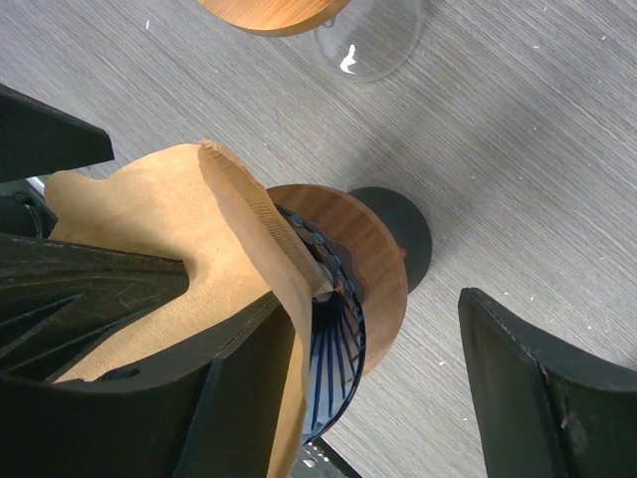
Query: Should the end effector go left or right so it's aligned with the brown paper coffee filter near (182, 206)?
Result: Left
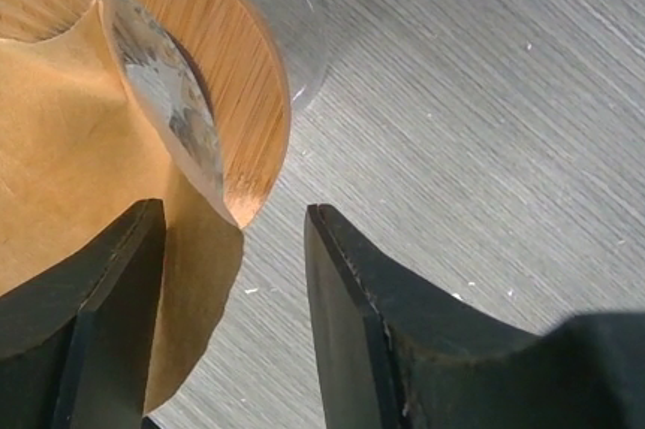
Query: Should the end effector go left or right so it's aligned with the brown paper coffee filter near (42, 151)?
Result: Left
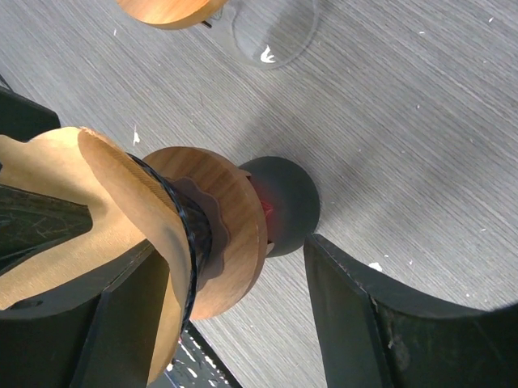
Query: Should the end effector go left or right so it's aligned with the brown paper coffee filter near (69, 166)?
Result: Left
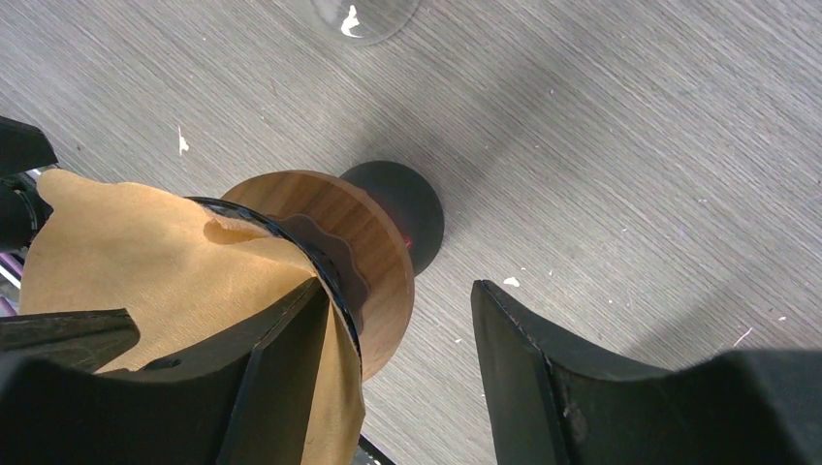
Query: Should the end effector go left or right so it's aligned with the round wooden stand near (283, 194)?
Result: Left
